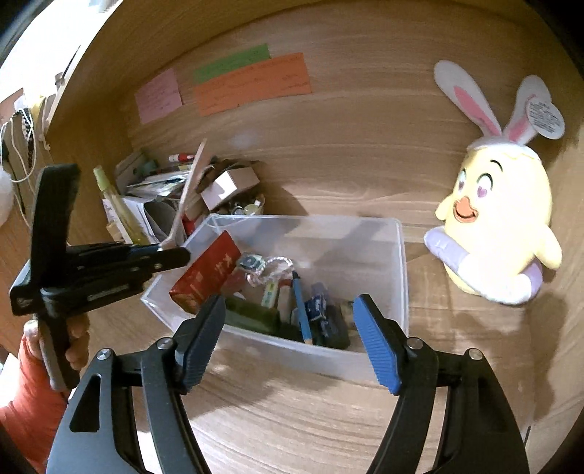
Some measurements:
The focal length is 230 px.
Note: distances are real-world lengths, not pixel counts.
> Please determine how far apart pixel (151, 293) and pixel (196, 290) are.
Measured point to point, pixel (151, 293) and pixel (196, 290) are 55mm apart.
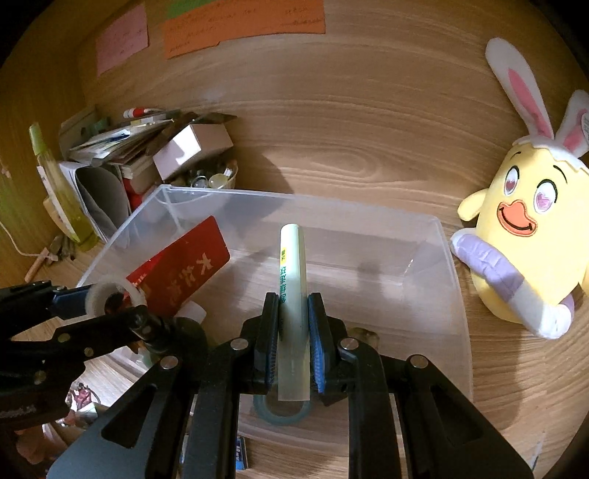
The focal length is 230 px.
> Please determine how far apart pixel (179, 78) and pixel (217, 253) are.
Measured point to point, pixel (179, 78) and pixel (217, 253) are 240mm apart.
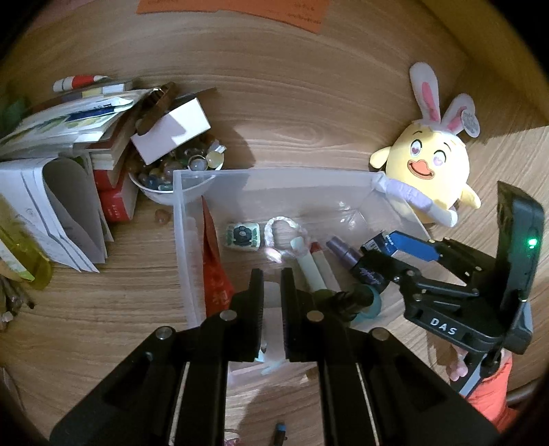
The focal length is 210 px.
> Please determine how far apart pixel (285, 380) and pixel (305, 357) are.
Measured point to point, pixel (285, 380) and pixel (305, 357) are 119mm apart.
